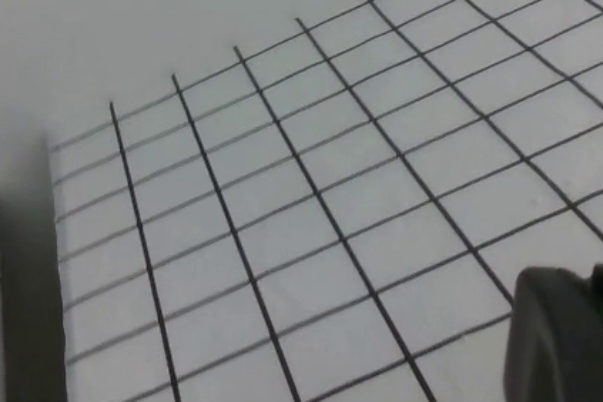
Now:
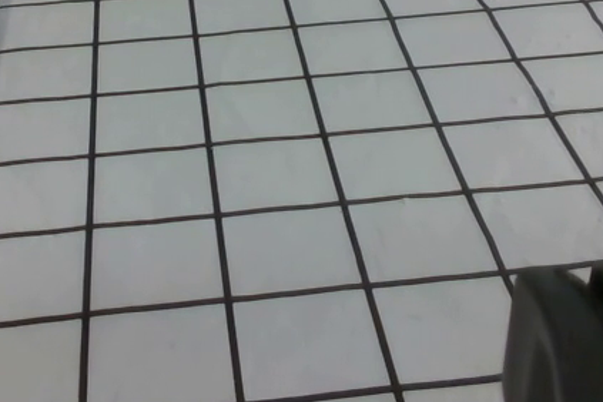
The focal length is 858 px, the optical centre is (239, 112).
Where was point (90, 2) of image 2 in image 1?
[134, 229]
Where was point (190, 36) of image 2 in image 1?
[229, 233]
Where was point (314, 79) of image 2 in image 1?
[349, 239]
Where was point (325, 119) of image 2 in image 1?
[370, 276]
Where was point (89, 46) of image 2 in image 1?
[144, 273]
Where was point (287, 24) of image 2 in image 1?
[310, 193]
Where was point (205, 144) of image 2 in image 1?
[271, 338]
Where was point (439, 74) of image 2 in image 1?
[460, 197]
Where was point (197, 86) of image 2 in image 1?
[248, 281]
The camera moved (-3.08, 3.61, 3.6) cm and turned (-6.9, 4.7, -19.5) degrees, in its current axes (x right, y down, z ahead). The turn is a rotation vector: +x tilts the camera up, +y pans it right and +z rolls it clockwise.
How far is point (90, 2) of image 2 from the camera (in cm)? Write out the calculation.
Same point in image 1: (134, 229)
Lens distortion: small
Corrected for the turn = (134, 229) rotated by (6.9, -4.7, 19.5) degrees = (48, 74)
Disparity in y = 74 - 2 = 72 px
Pixels from centre = 74 - 112 = -38 px
Depth = (focal length * move down - pixels from centre * move ahead) / disparity = (858 * 3.61 - (-38) * 3.6) / 72 = (3097.38 - (-136.8)) / 72 = 3234.18 / 72 = 44.9 cm
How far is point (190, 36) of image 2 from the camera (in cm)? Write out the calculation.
Same point in image 1: (229, 233)
Lens distortion: small
Corrected for the turn = (229, 233) rotated by (6.9, -4.7, 19.5) degrees = (138, 109)
Disparity in y = 109 - 36 = 73 px
Pixels from centre = 109 - 112 = -3 px
Depth = (focal length * move down - pixels from centre * move ahead) / disparity = (858 * 3.61 - (-3) * 3.6) / 73 = (3097.38 - (-10.8)) / 73 = 3108.18 / 73 = 42.6 cm
